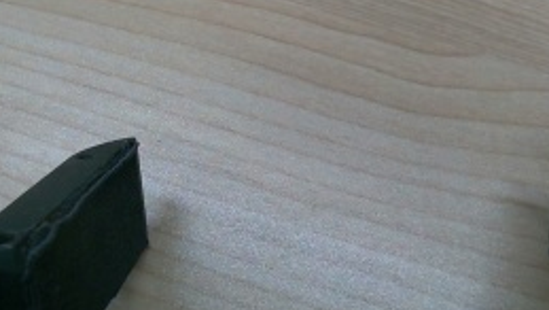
Operator: I'd like the distance from the camera to pixel (259, 111). Use millimetres. No need to be exact.
Robot: 113
Operator: Find the distance between pixel (24, 62) and the camera. Use millimetres. No need to be exact.
Robot: 124
Operator: how far away is pixel (221, 173) from the camera in this shot
Use millimetres. No need to be exact.
Robot: 107
Operator: need distance pixel (221, 173) to pixel (505, 11)
Use millimetres. No need to be exact.
Robot: 88
Operator: Straight-line distance, pixel (24, 62) to pixel (488, 196)? Use millimetres. No need to be exact.
Robot: 121
Operator: What is the depth value of pixel (102, 49)? Use millimetres. No need to be exact.
Robot: 124
Operator: depth from camera for pixel (505, 11)
Use millimetres. No need to be exact.
Robot: 120
